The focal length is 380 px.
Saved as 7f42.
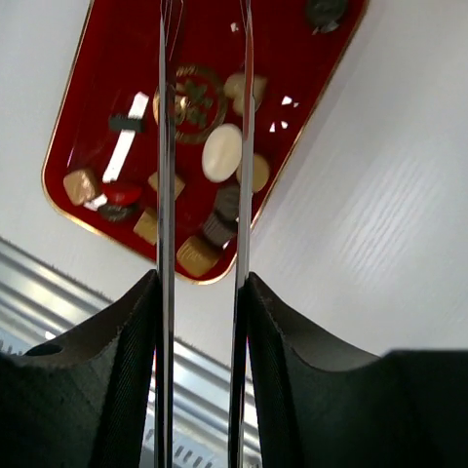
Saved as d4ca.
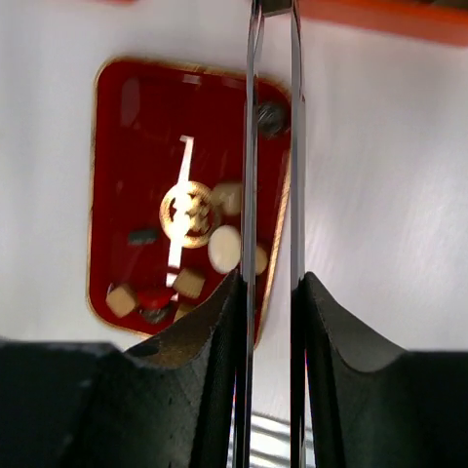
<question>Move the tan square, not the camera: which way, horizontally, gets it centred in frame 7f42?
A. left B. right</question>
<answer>B</answer>
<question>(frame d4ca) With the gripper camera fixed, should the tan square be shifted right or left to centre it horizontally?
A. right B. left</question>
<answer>A</answer>
